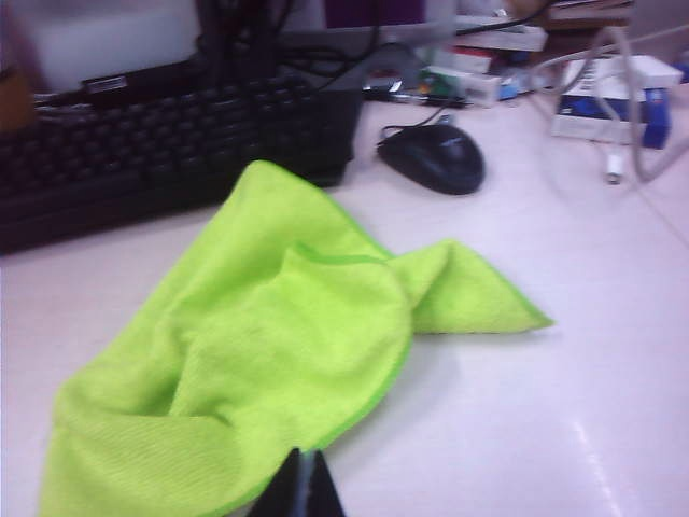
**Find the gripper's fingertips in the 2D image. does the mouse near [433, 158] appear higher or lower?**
higher

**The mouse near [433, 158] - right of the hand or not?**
yes

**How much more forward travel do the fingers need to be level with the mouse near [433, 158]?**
12.5 inches

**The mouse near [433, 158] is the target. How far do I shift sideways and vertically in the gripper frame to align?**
right: 2.8 inches / down: 1.6 inches

